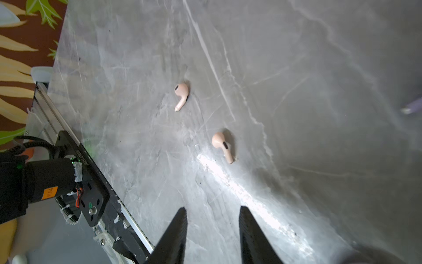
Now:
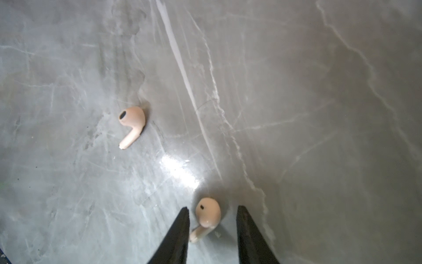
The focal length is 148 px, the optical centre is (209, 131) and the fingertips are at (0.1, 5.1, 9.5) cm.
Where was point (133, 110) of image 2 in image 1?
[182, 84]
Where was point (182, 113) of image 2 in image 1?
[209, 84]
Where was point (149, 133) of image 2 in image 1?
[191, 99]
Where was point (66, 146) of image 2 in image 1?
[145, 117]
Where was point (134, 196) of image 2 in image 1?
[183, 140]
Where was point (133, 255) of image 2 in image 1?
[183, 178]
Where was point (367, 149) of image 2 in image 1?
[332, 82]
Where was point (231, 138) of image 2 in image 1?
[239, 93]
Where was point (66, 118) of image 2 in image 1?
[145, 100]
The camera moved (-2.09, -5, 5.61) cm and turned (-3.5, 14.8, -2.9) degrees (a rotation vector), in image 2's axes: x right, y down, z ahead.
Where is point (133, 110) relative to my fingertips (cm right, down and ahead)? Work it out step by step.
In image 1: (182, 84)
Lens distortion: small, but non-square pixels can throw off triangulation
Depth by eye ≈ 9.9 cm
Right of the camera = (x - centre x) * depth / focal length = (133 - 209) * 9.9 / 148 = -5.1 cm
Down from the camera = (y - centre y) * depth / focal length = (110 - 131) * 9.9 / 148 = -1.4 cm
From the fingertips = (right, down, depth) - fingertips = (-5.1, -1.4, 9.9) - (0.1, 5.1, 9.5) = (-5.2, -6.5, 0.4) cm
Would the fingertips close on that exact spot? no
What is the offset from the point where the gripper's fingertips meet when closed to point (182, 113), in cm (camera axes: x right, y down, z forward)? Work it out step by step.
In image 1: (209, 84)
Lens distortion: small, but non-square pixels can throw off triangulation
Depth by eye ≈ 10.4 cm
Right of the camera = (x - centre x) * depth / focal length = (182 - 209) * 10.4 / 148 = -1.9 cm
Down from the camera = (y - centre y) * depth / focal length = (113 - 131) * 10.4 / 148 = -1.3 cm
From the fingertips = (right, down, depth) - fingertips = (-1.9, -1.3, 10.4) - (0.1, 5.1, 9.5) = (-2.0, -6.4, 0.9) cm
Would the fingertips close on that exact spot? no
